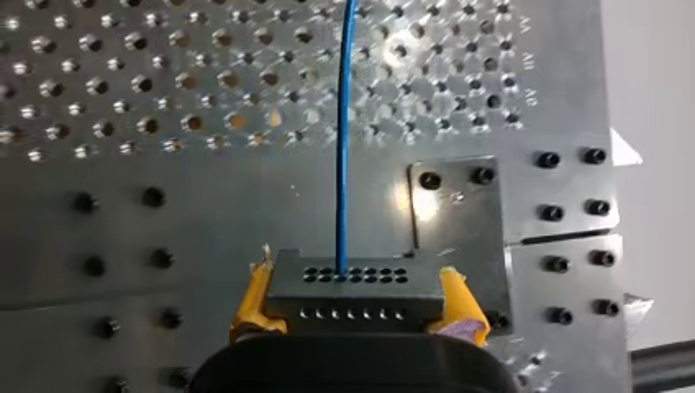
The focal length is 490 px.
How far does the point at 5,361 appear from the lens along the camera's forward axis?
230 millimetres

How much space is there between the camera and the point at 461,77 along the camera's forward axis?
26.7 centimetres

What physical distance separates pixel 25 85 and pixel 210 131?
0.275ft

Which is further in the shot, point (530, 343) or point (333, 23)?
point (530, 343)

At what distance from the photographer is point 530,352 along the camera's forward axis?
28.2 cm

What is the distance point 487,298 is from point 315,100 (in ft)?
0.464

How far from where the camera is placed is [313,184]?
0.834 feet

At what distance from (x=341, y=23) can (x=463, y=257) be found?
5.46 inches

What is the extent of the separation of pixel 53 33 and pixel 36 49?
1.1 centimetres

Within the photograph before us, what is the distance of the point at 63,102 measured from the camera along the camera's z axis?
0.754 ft

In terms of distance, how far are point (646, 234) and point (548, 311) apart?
107 mm

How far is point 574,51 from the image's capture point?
0.280 m

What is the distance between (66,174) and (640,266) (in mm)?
349

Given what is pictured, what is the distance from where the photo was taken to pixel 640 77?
1.059 ft

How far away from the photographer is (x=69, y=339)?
0.235 meters

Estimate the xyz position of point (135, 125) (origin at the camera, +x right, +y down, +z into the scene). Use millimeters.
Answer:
(-102, -41, 236)

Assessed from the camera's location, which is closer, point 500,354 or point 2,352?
point 2,352

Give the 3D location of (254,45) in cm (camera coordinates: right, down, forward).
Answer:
(-4.7, -8.2, 24.6)

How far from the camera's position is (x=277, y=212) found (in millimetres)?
251

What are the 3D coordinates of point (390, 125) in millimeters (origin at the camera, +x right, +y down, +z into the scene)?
(22, -45, 261)
